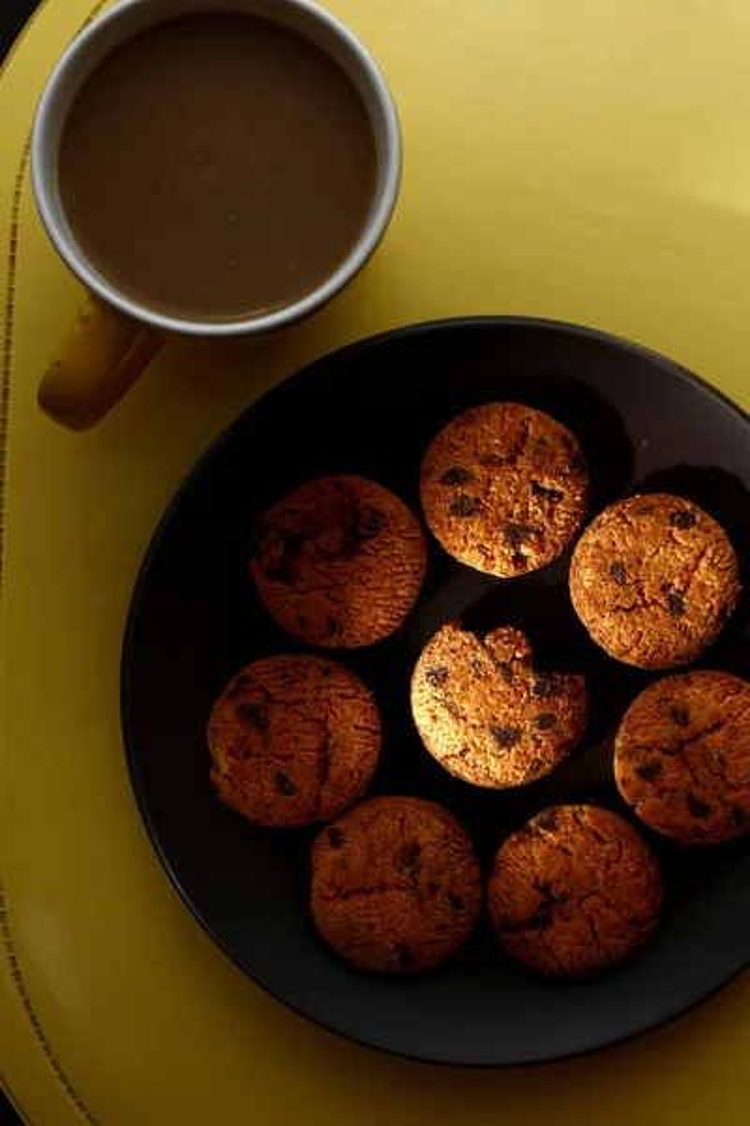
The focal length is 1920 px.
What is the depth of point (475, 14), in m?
0.505
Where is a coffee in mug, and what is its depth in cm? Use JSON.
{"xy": [216, 167], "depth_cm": 43.8}
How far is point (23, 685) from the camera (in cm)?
50.6
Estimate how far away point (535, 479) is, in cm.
49.8
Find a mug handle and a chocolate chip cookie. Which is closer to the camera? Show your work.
Mug handle: at (96, 365), depth ≈ 45.0 cm
Chocolate chip cookie: at (505, 488), depth ≈ 50.0 cm
Comparison: 45.0 < 50.0
Answer: mug handle
